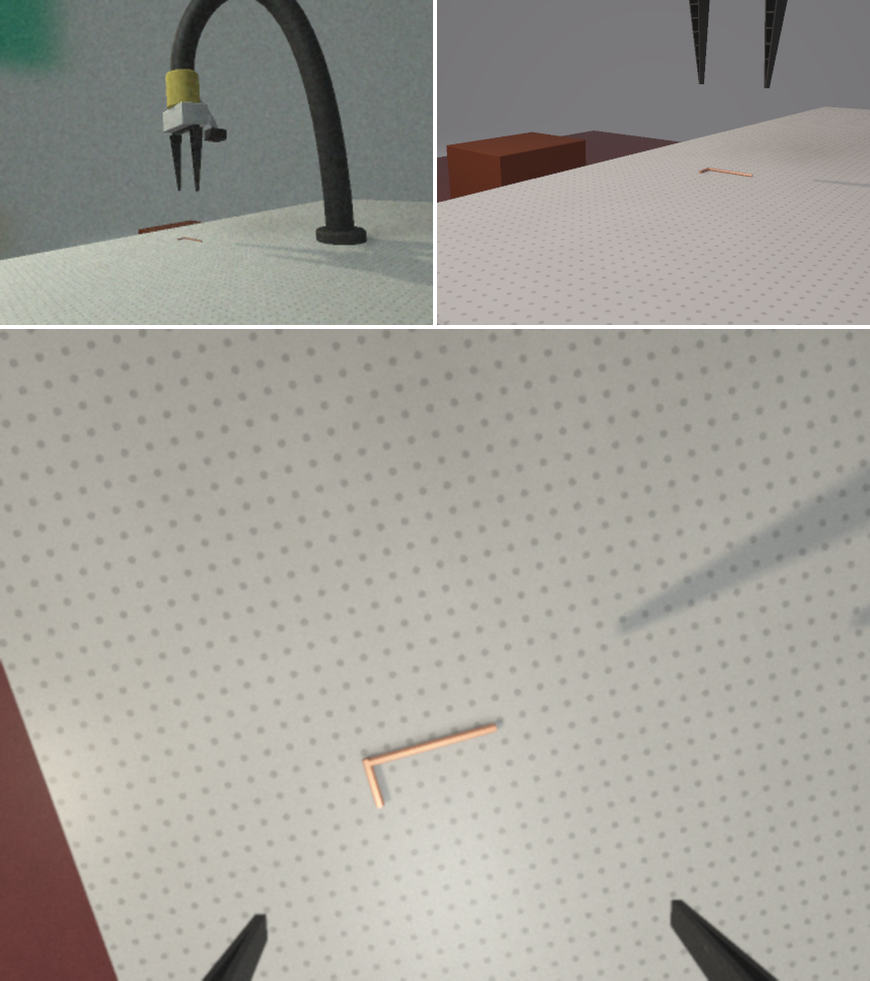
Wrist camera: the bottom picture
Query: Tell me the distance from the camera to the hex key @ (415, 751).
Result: That's 8.3 inches.
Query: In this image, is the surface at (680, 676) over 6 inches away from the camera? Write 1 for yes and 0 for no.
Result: 1
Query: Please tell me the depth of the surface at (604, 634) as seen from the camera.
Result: It's about 8.3 inches away.
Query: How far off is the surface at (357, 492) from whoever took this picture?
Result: It's roughly 7.9 inches from the lens.
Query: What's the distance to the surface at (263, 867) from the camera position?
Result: Roughly 8.6 inches.
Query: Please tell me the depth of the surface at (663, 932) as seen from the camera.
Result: Around 9.1 inches.
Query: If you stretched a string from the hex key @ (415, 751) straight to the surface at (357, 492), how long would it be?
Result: Around 4.3 inches.
